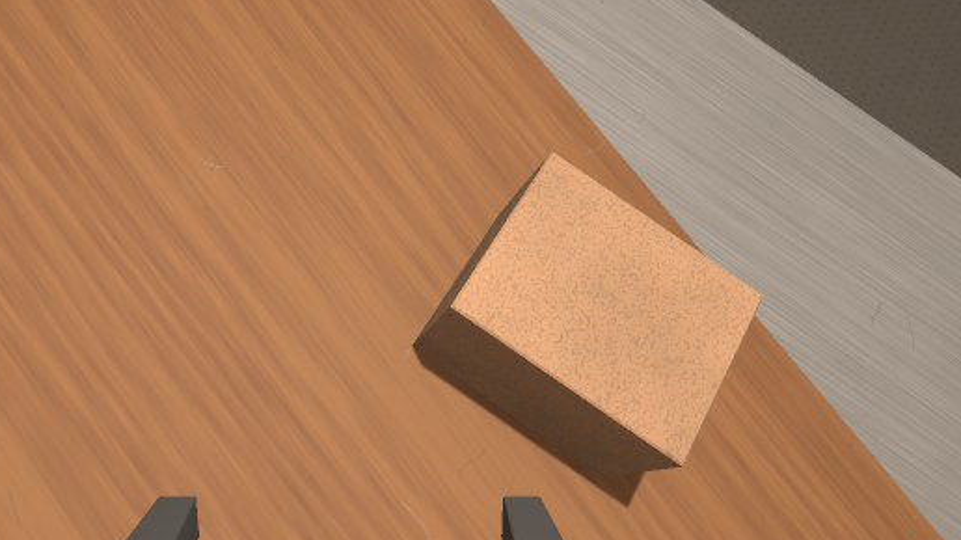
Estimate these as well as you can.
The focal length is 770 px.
Must the jaws be moved left so they line up with the box at 593,324?
=> No
Sideways adjustment for the spot at 244,494 (mm)? Reply in plain English.
=> Laterally, the spot at 244,494 lies away from the gripper tips by 48 millimeters to the left.
Measured only along the gripper's pointing direction, how far away from the fingertips is the box at 593,324 (mm)? Reply in plain English.
=> Projected onto the approach axis, the distance from the fingertips to the box at 593,324 comes to 117 millimeters.
Along the approach axis only, how far from the fingertips to the spot at 244,494 (mm)? Reply in plain English.
=> Only counting the approach direction, the spot at 244,494 is forward of the fingertip plane by 120 millimeters.
